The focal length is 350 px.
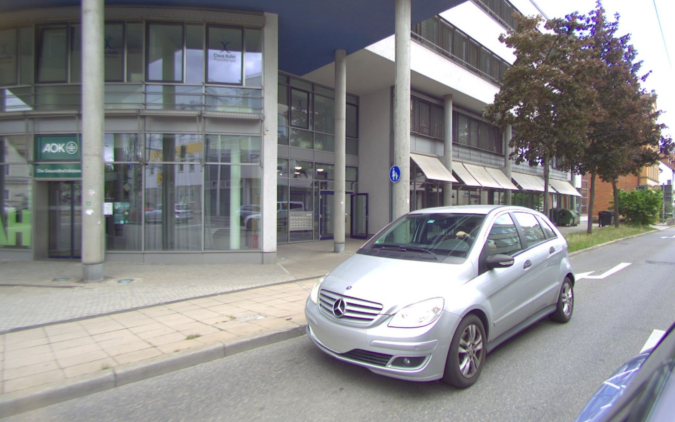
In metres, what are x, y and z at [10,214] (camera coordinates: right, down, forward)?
(-12.49, 0.13, 13.31)

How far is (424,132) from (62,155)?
14.1 m

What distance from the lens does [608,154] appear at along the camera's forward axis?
19316 mm

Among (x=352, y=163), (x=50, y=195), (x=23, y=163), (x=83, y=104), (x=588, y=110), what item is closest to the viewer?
(x=83, y=104)

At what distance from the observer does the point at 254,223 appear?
460 inches

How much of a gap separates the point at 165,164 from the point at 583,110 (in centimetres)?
1406

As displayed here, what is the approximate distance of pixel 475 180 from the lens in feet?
60.6

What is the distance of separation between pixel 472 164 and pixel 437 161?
3.99 m

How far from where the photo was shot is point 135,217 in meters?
10.4

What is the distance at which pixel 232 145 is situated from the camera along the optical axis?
10626 mm

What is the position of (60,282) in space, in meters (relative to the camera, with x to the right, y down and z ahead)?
(-5.84, 1.45, 7.38)

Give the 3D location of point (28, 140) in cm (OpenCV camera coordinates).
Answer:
(-870, -190, 979)

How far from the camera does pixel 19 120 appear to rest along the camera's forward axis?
1001cm

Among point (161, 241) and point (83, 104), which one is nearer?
point (83, 104)

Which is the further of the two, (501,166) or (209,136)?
(501,166)

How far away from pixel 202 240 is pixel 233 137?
304 centimetres

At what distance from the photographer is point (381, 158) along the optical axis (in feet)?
55.9

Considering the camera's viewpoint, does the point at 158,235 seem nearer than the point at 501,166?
Yes

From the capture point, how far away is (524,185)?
2265 centimetres

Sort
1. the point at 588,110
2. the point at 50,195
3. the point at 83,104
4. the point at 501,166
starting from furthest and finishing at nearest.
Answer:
the point at 501,166 → the point at 588,110 → the point at 50,195 → the point at 83,104

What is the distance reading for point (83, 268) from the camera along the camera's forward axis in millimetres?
7610

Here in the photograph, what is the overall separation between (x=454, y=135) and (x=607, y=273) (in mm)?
12504

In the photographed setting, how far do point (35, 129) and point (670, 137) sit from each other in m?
34.2
